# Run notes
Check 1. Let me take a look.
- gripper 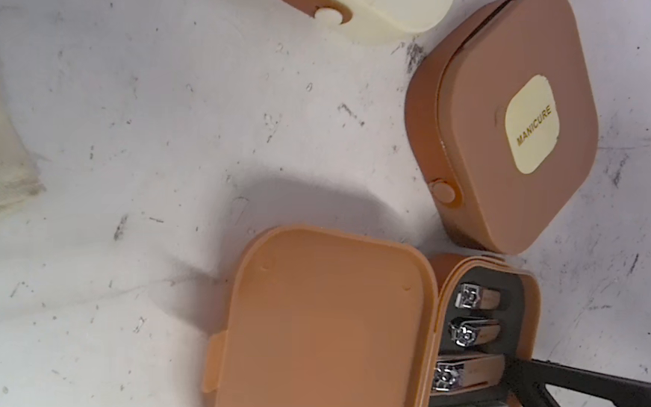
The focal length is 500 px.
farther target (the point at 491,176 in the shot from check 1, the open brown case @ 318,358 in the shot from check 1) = point at 491,176 in the shot from check 1
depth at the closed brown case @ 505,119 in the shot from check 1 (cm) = 28
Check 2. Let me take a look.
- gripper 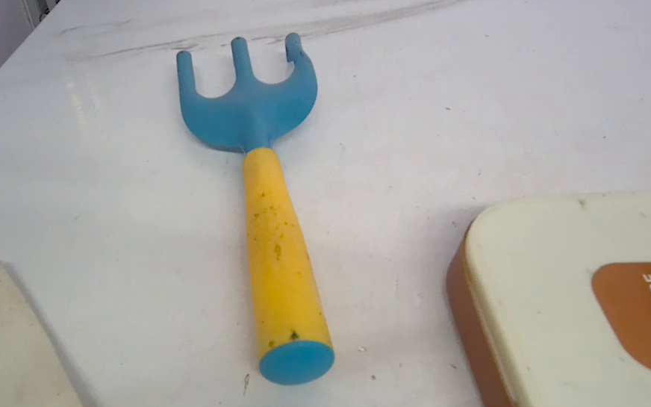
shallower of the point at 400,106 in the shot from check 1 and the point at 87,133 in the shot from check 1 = point at 87,133 in the shot from check 1
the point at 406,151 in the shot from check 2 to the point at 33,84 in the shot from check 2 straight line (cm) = 23
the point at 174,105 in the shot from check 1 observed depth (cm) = 19
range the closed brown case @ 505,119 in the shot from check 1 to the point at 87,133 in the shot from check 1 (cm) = 20
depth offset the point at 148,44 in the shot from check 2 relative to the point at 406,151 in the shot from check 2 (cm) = 8
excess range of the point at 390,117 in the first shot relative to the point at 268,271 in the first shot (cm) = 5
